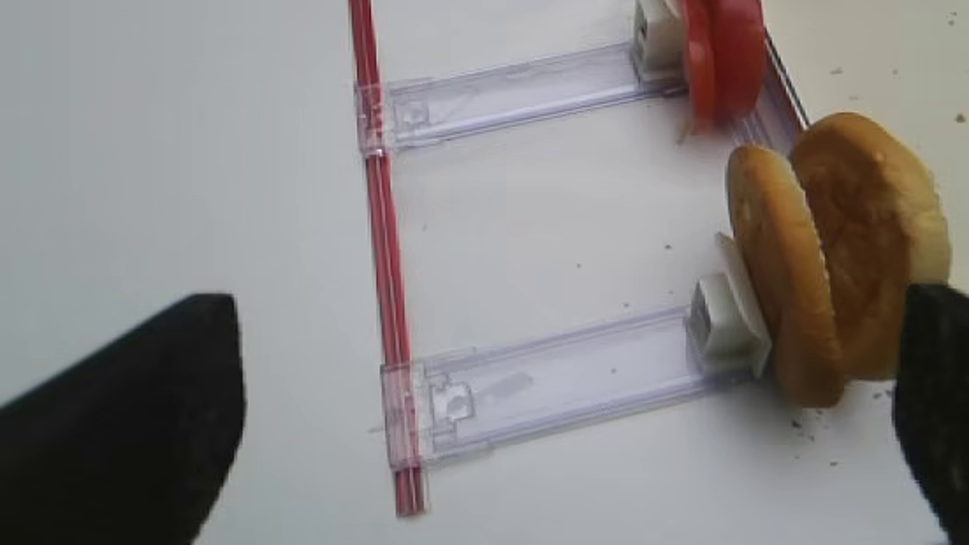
Input: In image terms, is the tray seen at (915, 102) left of the end effector? (Y/N)
Output: N.
Input: How far forward until the jaws are level with the tray seen at (915, 102)? Reply in plain English.
Output: The along-axis distance from the fingertips to the tray seen at (915, 102) works out to 27 cm.
